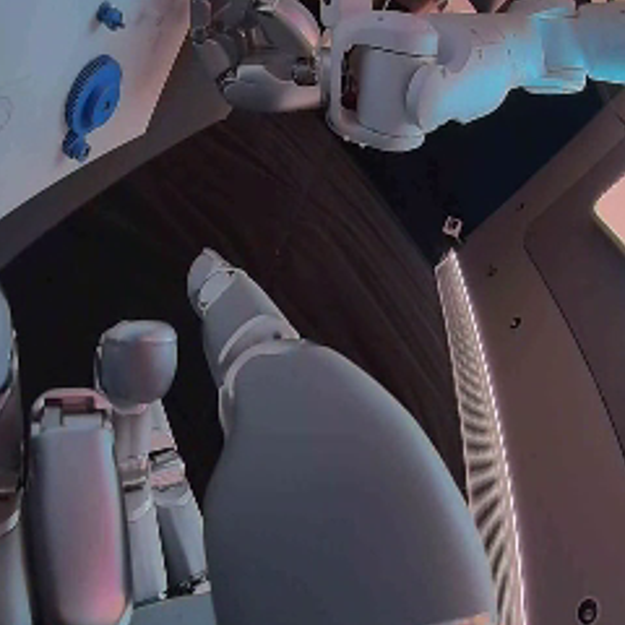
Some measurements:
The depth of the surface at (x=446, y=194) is 103.4 inches.
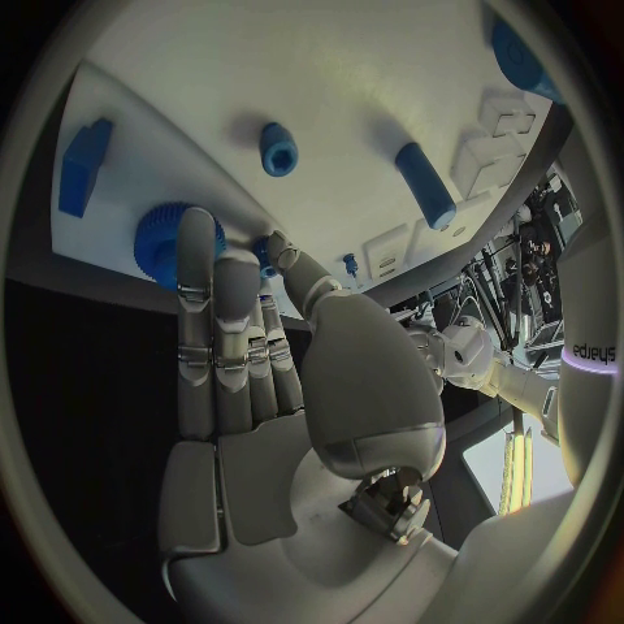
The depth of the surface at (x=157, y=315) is 6.8 inches.
